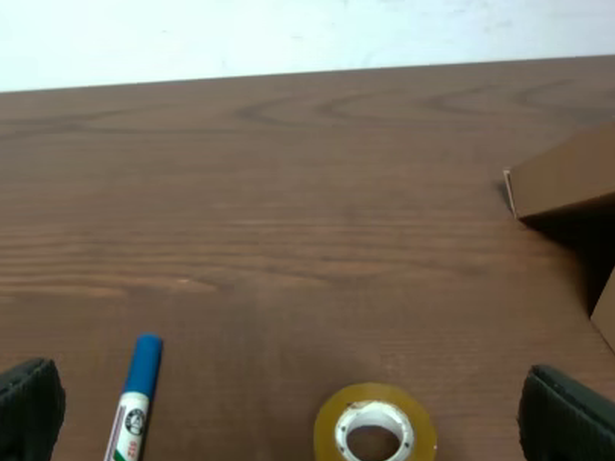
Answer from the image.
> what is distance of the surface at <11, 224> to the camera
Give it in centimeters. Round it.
39 cm
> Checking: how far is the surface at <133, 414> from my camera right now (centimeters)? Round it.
25 cm
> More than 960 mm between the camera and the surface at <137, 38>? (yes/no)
no
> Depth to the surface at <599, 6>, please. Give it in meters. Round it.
0.56 m
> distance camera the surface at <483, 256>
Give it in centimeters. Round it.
35 cm
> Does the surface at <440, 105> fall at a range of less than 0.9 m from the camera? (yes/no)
yes
